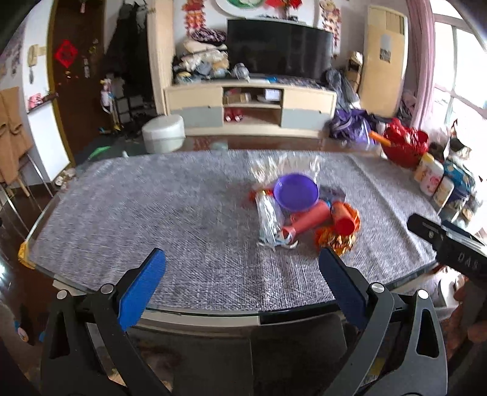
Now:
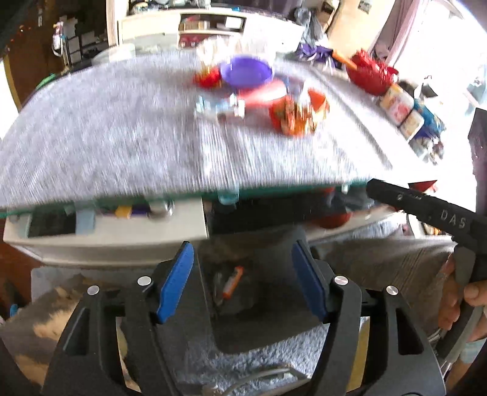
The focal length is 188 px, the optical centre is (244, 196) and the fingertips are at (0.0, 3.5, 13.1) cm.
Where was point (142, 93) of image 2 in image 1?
[205, 206]
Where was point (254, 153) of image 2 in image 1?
[301, 277]
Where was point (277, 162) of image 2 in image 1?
[319, 283]
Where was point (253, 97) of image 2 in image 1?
[302, 223]
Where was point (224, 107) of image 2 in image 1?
[280, 240]
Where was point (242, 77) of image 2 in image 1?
[293, 200]
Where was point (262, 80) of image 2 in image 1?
[310, 204]
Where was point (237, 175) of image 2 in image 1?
[289, 297]
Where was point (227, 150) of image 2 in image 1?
[282, 277]
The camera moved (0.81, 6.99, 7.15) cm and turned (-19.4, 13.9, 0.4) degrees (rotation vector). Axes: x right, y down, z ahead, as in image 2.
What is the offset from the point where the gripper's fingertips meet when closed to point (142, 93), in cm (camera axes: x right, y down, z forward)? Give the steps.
In image 1: (205, 206)
Lens distortion: too large to triangulate
Depth ≈ 21.8 cm
Right of the camera ≈ -15.1 cm
Down from the camera ≈ -15.2 cm
Offset = (right, down, depth) - fingertips = (-15.1, -15.2, 21.8) - (0.0, 3.5, 13.1) = (-15.1, -18.7, 8.7) cm
Between the fingers? no
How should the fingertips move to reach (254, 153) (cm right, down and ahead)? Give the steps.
In image 1: (301, 277)
Lens distortion: too large to triangulate
Depth ≈ 18.9 cm
Right of the camera = (x - centre x) * depth / focal length = (254 - 244) * 18.9 / 188 = 1.0 cm
Down from the camera = (y - centre y) * depth / focal length = (153 - 196) * 18.9 / 188 = -4.3 cm
Offset = (right, down, depth) - fingertips = (1.0, -4.3, 18.9) - (0.0, 3.5, 13.1) = (1.0, -7.8, 5.8) cm
Between the fingers? no
